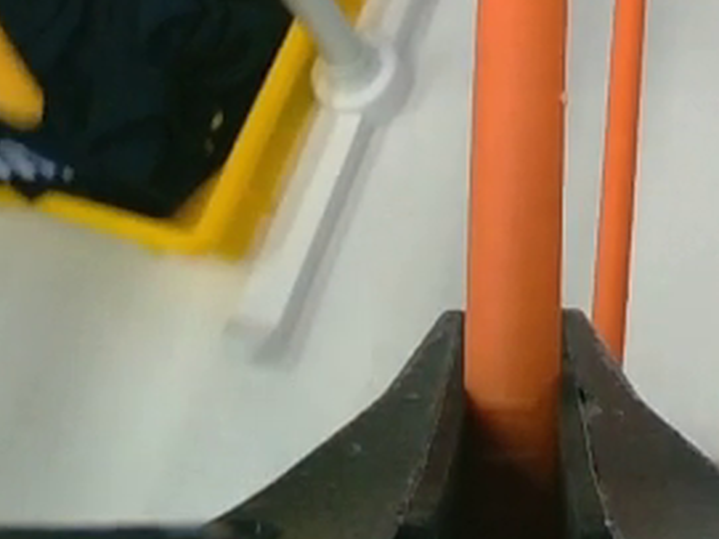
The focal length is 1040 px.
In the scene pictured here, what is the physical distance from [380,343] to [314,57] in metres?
0.18

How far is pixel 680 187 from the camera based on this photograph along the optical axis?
56.8cm

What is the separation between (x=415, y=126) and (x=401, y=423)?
0.55m

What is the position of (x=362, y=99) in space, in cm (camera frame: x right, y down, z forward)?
(0.3, -10.3, 63.3)

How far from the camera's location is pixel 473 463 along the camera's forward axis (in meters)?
0.11

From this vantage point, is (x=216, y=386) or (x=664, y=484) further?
(x=216, y=386)

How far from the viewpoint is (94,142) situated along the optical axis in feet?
2.09

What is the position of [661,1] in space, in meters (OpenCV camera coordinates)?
(0.186, -0.166, 0.614)

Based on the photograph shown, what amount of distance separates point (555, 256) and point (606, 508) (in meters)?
0.04

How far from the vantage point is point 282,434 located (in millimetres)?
601

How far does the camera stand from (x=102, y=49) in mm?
654

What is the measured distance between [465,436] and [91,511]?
555 mm

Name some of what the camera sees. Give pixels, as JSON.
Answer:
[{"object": "orange hanger", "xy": [521, 17]}]

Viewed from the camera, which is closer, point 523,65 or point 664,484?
point 664,484

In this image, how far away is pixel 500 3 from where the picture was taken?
0.362 ft

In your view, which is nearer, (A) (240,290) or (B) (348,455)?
(B) (348,455)

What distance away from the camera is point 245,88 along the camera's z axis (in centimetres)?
65.3

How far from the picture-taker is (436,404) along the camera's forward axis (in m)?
0.11
